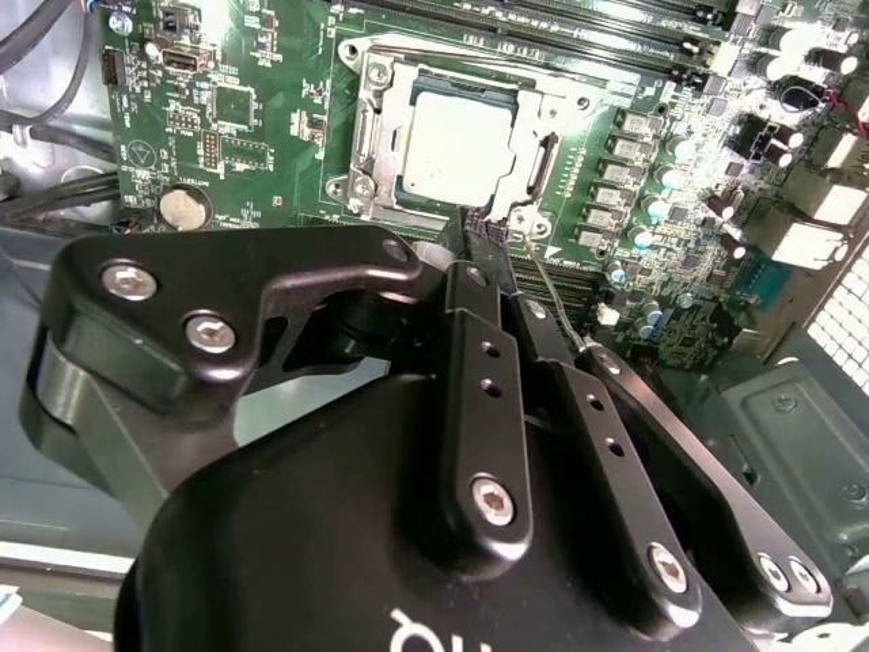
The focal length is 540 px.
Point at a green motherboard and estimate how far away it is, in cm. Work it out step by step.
Location: (580, 122)
Edges: (121, 184), (785, 184)
Apparent size = 785 − 121 = 664 px
True size ≈ 29.3 cm
Distance = focal length × true size / apparent size = 540 × 29.3 / 664 = 23.8 cm
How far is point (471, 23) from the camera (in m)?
0.199
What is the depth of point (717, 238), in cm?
24.8
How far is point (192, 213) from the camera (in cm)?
24.0
